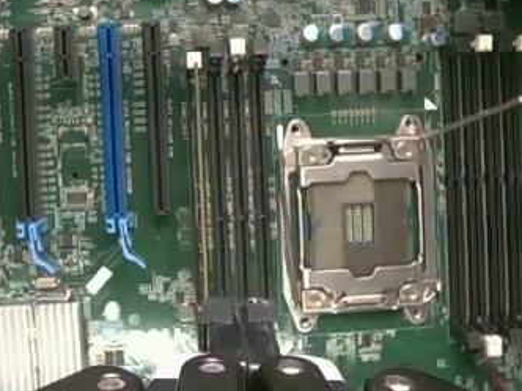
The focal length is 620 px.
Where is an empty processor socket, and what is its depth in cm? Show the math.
Pixel: (357, 223)
Endpoints: (354, 139), (363, 311)
Span in the image = sqrt((363 - 354)**2 + (311 - 139)**2) = 172 px
Actual span ~ 8.3 cm
Depth = focal length * actual span / span in the image = 620 * 8.3 / 172 = 29.9 cm
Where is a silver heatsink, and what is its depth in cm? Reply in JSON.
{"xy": [30, 341], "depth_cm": 28.5}
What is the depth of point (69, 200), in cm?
29.2
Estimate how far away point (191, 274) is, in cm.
29.6
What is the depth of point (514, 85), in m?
0.300
